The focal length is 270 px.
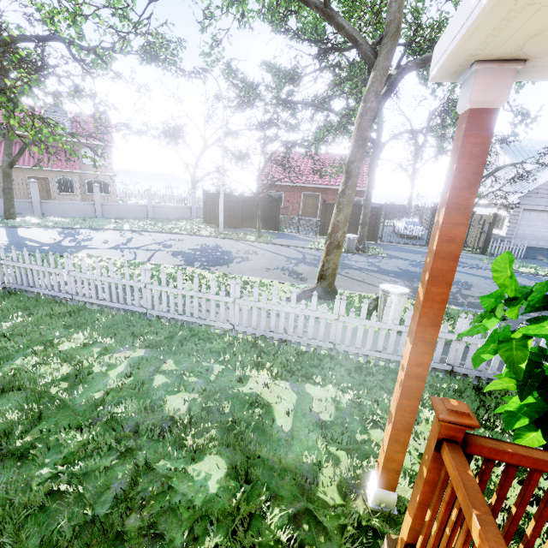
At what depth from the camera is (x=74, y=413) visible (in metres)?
3.35

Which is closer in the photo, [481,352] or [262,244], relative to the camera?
[481,352]

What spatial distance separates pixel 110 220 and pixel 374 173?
18451 mm

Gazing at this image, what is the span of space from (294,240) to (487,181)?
66.2 ft

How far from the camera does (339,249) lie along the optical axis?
7688 millimetres

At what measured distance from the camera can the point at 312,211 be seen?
82.4ft

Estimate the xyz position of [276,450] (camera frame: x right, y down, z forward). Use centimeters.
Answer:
(2, 199, 308)

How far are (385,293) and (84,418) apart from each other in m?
5.89

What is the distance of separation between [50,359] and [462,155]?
5763 mm

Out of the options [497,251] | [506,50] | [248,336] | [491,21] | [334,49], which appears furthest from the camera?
[497,251]

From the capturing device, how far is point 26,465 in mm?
2723

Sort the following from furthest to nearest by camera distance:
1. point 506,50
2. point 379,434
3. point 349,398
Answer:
point 349,398 → point 379,434 → point 506,50

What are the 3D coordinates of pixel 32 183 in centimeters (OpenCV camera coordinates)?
(-1662, -623, 1889)

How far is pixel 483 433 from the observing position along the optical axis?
3.54 meters

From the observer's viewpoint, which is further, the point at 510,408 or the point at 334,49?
the point at 334,49

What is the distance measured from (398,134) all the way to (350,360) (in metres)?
16.3

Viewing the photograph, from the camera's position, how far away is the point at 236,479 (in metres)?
2.75

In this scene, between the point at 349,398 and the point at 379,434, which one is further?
the point at 349,398

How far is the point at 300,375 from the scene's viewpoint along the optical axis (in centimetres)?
448

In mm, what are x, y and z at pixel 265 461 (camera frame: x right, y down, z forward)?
(-97, 2022, 2947)

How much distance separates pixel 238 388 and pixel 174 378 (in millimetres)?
983

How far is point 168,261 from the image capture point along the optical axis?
11.2 m

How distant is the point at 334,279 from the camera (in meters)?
8.00
